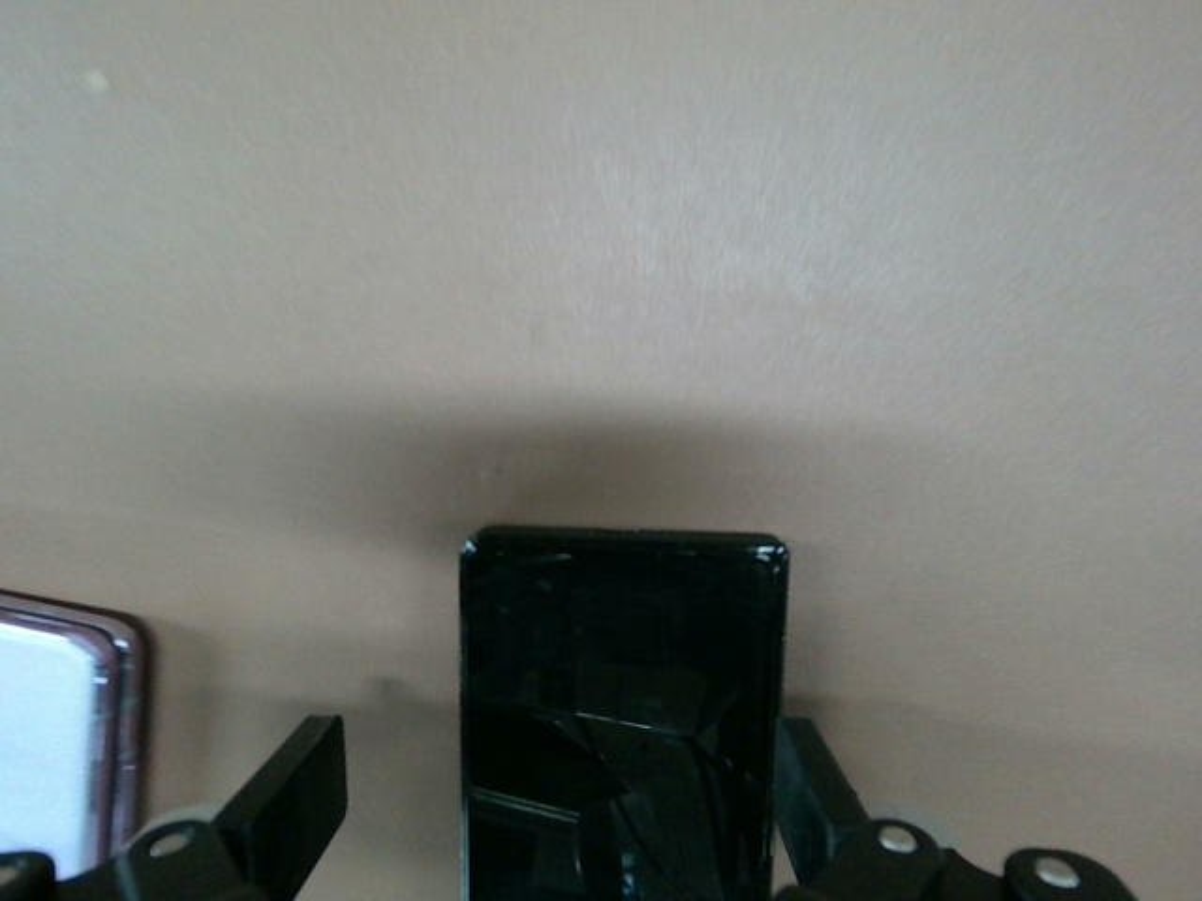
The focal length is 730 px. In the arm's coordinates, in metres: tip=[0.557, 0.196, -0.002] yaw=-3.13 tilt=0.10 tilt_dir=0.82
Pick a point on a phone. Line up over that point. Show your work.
Phone: pixel (624, 652)
Spot straight below the gripper: (561, 733)
Error right in the picture ≈ 0.014 m
Error up in the picture ≈ 0.022 m
Picture right, in the arm's axes = (cos(yaw), sin(yaw)) = (cos(-3.13), sin(-3.13)) = (-1.000, -0.012)
Picture up, in the arm's axes = (-sin(yaw), cos(yaw)) = (0.012, -1.000)
Move = error right * picture right + error up * picture up = 0.014 * (-1.000, -0.012) + 0.022 * (0.012, -1.000) = (-0.014, -0.022) m
Target = tip + move = (0.557, 0.196) + (-0.014, -0.022) = (0.543, 0.174) m
Length of the move = sqrt((-0.014)^2 + (-0.022)^2) = 0.026 m
Lined up before moving (within 0.02 m)? 0.026 >= 0.02, so no
